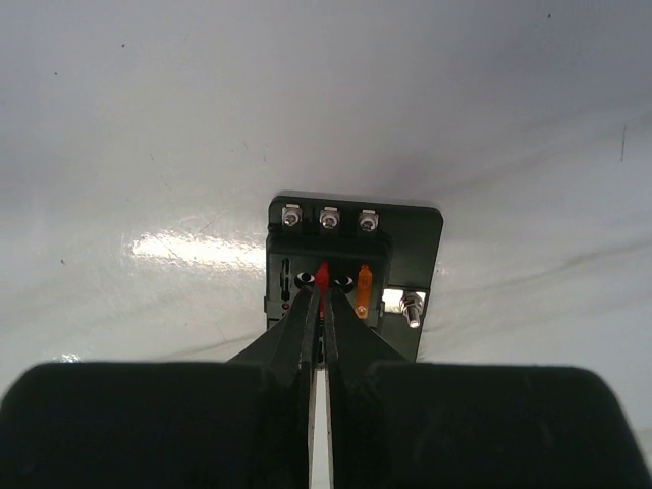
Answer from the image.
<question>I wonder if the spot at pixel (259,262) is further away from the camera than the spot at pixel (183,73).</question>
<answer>Yes.</answer>
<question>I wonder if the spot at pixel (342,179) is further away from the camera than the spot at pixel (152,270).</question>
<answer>No.</answer>
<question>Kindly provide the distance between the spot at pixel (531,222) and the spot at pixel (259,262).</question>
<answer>~0.114 meters.</answer>
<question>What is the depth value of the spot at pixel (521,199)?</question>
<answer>~0.155 meters.</answer>
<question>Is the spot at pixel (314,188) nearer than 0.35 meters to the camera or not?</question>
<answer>Yes.</answer>
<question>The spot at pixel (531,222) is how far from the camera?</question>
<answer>~0.159 meters.</answer>
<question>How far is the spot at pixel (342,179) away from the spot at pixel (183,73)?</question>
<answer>~0.069 meters.</answer>
